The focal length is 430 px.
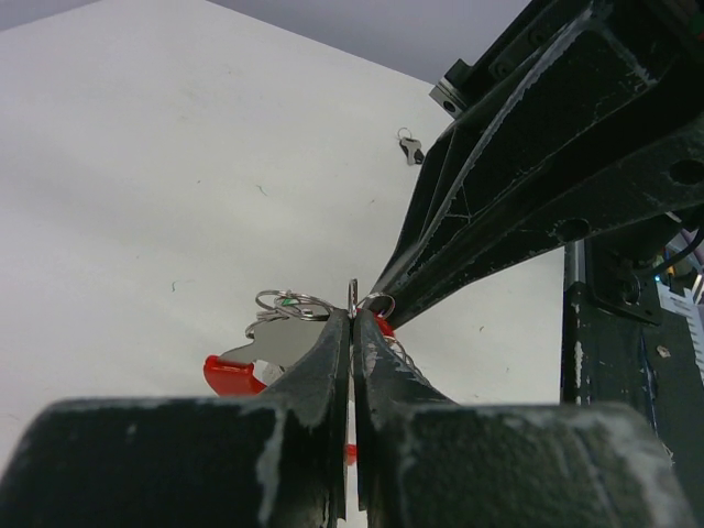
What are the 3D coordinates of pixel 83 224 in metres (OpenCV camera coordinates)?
(-0.223, -0.031, 0.343)

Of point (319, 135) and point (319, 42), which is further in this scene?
point (319, 42)

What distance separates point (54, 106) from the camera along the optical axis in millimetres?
435

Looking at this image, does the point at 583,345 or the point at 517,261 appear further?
the point at 583,345

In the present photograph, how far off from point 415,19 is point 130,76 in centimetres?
42.3

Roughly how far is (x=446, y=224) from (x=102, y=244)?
0.30 metres

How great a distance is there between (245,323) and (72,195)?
0.646 ft

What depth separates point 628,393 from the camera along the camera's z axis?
0.34 m

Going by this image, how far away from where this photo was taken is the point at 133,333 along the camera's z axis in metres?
0.29

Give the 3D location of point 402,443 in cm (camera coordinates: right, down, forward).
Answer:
(0.3, 1.4, 3.4)

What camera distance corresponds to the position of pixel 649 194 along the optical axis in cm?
10.7

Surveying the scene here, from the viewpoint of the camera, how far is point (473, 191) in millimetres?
130

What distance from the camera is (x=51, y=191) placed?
1.178ft

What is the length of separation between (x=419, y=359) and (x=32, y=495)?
312 millimetres

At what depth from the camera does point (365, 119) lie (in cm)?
54.7

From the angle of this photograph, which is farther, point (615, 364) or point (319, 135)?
point (319, 135)

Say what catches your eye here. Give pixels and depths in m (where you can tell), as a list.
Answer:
- keyring [352, 295]
- red-headed key [232, 375]: 0.179 m
- small loose key [409, 146]: 0.518 m

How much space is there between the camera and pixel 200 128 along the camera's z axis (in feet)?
1.51
